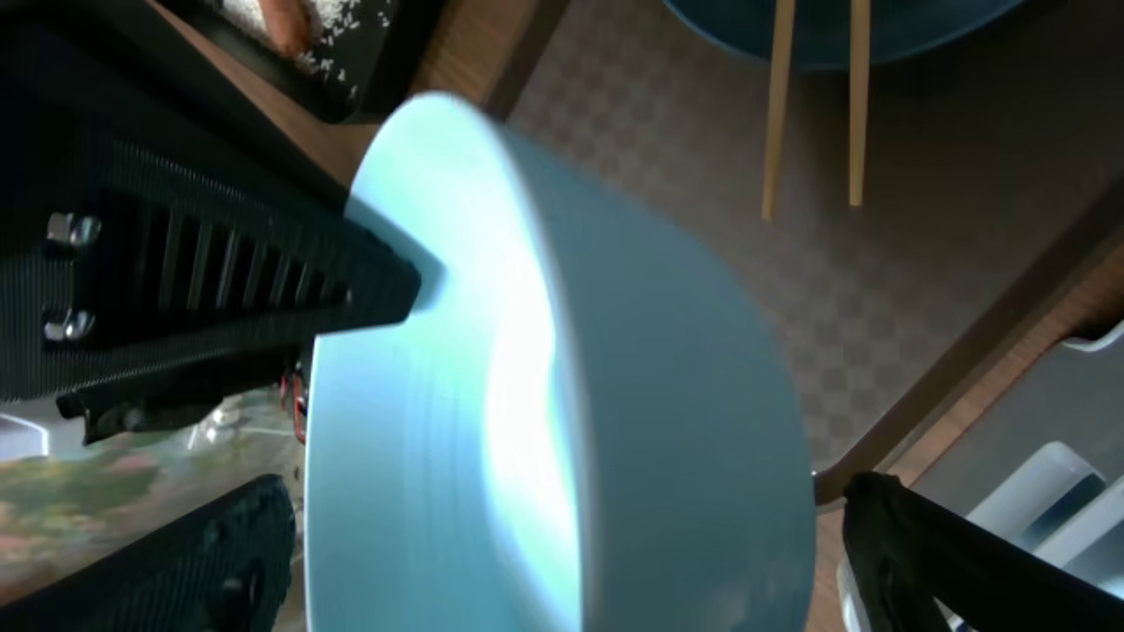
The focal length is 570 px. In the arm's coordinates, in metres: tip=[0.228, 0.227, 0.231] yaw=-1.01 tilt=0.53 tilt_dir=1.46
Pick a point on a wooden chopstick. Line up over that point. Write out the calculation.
Wooden chopstick: at (766, 204)
Where the gripper would land: (745, 335)
Gap right in the picture: about 0.015 m
Gap up in the picture: about 0.064 m
Picture right, in the arm's axes = (cos(yaw), sin(yaw)) = (cos(-1.01), sin(-1.01)) = (0.532, -0.847)
Picture up, in the arm's axes = (-sin(yaw), cos(yaw)) = (0.847, 0.532)
Move = gap right * picture right + gap up * picture up = 0.015 * (0.532, -0.847) + 0.064 * (0.847, 0.532) = (0.062, 0.021) m
Target = tip + move = (0.228, 0.227) + (0.062, 0.021) = (0.290, 0.248) m
Distance to move = sqrt(0.062^2 + 0.021^2) = 0.065 m
Lined up to begin with (within 0.02 m)? 0.065 >= 0.02, so no
